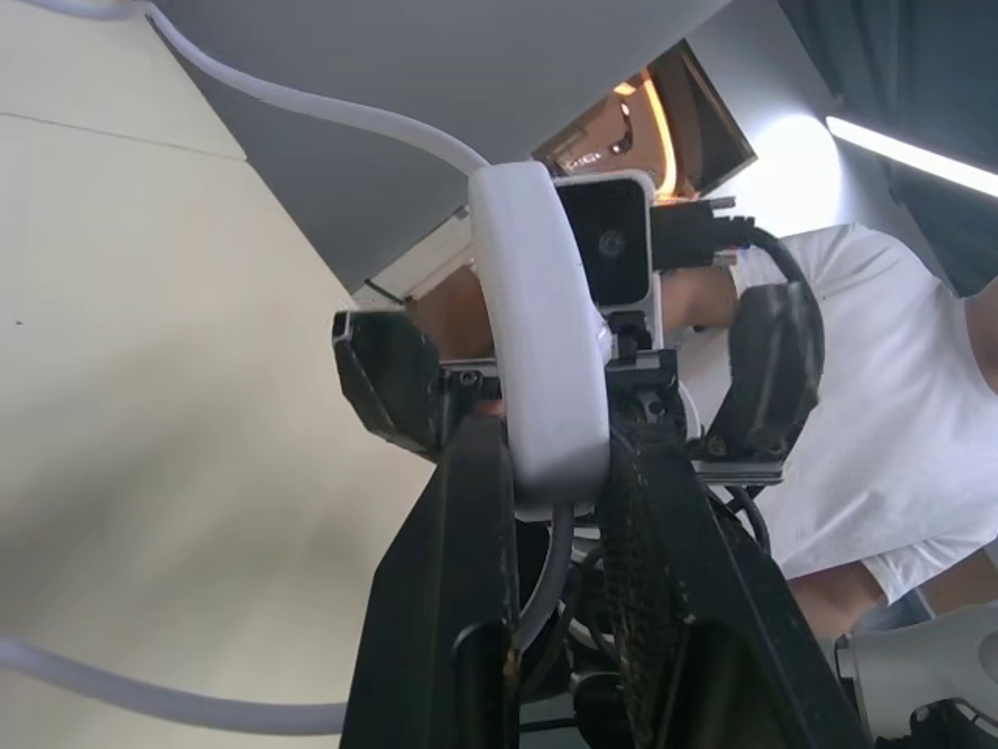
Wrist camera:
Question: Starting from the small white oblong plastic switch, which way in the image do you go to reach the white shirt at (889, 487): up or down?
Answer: down

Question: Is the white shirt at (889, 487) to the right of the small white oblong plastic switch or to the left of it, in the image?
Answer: right

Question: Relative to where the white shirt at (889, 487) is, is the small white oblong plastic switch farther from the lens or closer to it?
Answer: closer

